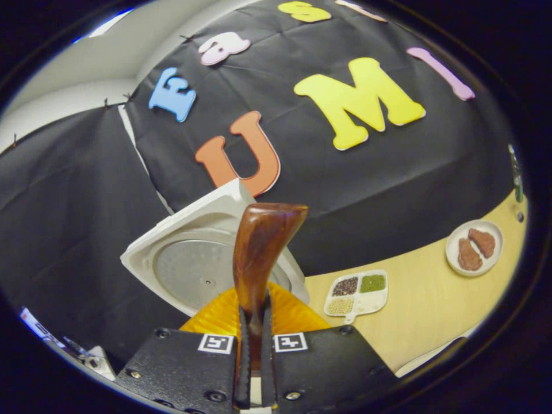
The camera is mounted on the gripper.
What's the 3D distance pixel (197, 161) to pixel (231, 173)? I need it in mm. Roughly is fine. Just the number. 164
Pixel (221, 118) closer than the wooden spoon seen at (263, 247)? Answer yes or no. no
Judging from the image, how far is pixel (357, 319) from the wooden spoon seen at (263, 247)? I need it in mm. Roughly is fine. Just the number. 404
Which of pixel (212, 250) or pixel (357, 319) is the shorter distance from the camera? pixel (212, 250)
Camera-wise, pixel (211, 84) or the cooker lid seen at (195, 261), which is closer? cooker lid seen at (195, 261)
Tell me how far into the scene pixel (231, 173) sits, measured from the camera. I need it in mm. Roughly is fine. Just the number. 631
